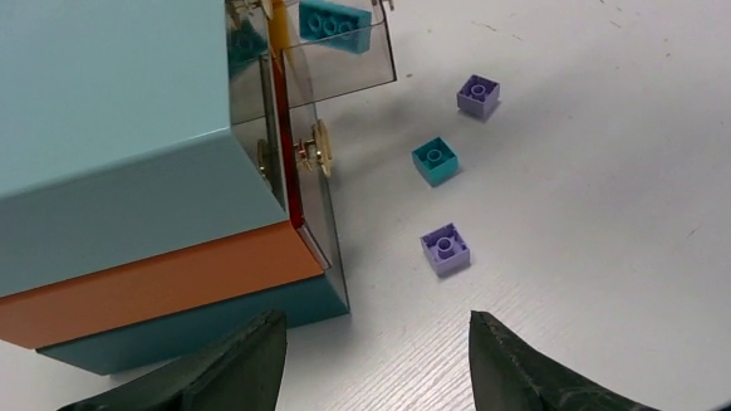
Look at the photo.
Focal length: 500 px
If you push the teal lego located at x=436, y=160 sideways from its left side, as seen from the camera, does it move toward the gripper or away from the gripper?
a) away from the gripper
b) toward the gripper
a
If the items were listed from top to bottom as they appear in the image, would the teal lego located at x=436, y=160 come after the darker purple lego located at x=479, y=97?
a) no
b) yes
b
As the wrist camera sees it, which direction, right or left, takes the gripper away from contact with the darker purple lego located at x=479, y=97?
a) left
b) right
a
